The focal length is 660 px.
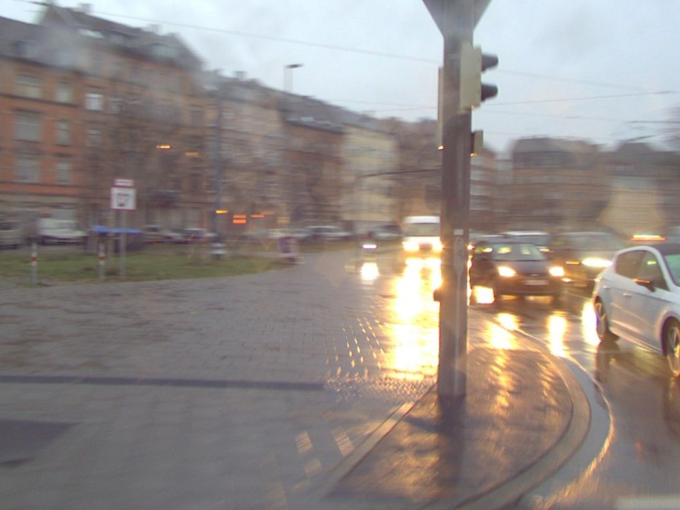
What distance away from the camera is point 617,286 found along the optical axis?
1000cm

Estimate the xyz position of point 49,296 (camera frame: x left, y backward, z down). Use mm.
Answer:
(5719, -12352, 785)

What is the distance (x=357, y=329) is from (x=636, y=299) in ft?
12.1

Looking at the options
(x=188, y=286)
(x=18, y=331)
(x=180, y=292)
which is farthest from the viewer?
(x=188, y=286)

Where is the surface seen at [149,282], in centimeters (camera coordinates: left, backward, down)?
(470, -1581, 66)

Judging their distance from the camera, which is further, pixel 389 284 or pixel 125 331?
pixel 389 284

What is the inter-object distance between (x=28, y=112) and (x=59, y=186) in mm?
6846

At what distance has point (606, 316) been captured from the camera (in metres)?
10.5

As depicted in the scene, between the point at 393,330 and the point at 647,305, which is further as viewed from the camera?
the point at 393,330

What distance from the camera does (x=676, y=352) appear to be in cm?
816

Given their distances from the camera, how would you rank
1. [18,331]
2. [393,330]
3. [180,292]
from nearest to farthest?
[18,331] → [393,330] → [180,292]

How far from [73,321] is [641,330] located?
25.5 feet

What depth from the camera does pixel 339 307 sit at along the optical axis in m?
12.4

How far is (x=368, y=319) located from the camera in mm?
10926

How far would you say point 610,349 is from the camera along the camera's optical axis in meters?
9.73

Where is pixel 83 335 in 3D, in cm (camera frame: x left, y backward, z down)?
(339, -835, 103)

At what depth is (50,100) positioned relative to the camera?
185ft

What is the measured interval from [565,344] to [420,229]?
86.5 feet

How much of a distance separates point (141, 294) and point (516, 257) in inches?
368

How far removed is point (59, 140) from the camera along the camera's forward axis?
5757cm

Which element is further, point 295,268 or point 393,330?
point 295,268

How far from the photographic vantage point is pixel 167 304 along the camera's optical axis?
11.7 m

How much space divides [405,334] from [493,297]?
7.62m
